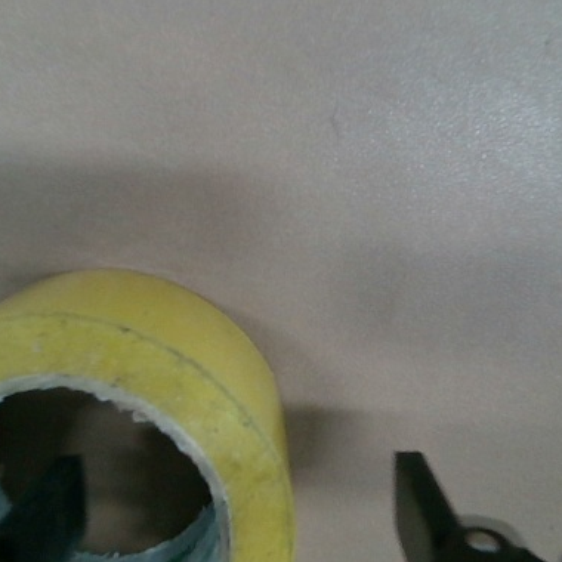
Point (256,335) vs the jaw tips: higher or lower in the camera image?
higher
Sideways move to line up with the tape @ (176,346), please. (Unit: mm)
left by 11
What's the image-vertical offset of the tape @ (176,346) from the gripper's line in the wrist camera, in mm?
up by 46
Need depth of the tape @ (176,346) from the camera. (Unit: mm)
122
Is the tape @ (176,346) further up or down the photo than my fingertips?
up
